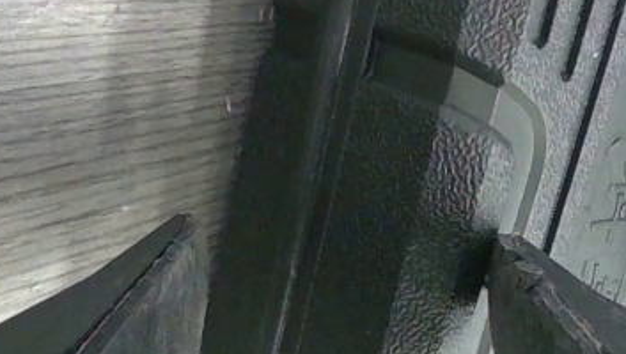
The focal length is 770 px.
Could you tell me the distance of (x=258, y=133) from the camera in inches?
6.28

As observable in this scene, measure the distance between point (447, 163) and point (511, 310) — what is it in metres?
0.029

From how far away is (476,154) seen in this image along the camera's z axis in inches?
5.25

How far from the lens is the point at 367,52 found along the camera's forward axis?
0.139 metres

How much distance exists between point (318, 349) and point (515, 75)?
0.062 metres

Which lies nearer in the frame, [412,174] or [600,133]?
[412,174]

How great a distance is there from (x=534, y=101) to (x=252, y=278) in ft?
0.213

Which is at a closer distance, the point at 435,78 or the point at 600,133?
the point at 435,78

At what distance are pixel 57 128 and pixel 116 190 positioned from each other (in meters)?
0.020

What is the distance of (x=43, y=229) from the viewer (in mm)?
149

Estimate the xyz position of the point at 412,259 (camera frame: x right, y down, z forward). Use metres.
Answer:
(0.018, 0.014, 0.134)

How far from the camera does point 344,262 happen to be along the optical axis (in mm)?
140

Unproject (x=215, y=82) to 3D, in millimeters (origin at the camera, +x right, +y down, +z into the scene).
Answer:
(-21, -21, 170)

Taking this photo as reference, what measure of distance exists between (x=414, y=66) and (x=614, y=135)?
5.8 cm

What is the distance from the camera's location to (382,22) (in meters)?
0.138

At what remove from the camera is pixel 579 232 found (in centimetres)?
16.7

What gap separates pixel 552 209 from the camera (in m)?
0.156

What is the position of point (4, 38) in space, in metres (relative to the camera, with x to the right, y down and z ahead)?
(-0.052, -0.024, 0.132)

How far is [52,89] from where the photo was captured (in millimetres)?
141

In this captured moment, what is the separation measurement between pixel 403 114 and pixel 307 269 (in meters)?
0.035
